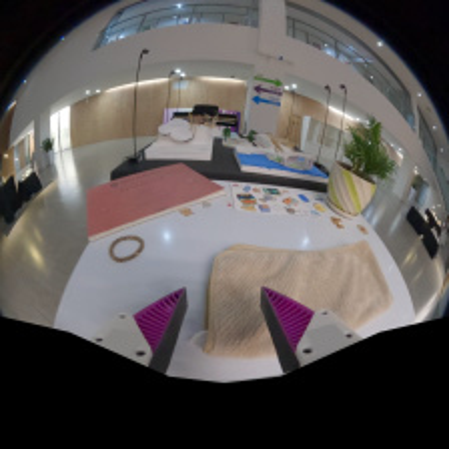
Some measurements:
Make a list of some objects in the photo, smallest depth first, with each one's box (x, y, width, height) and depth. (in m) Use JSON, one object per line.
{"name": "beige towel", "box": [204, 241, 189, 118], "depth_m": 0.249}
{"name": "red book", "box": [86, 162, 138, 79], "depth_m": 0.382}
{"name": "sticker sheet", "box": [233, 182, 96, 34], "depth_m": 0.492}
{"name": "blue board", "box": [237, 152, 92, 26], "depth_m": 0.770}
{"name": "black chair", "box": [192, 104, 26, 12], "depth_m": 3.073}

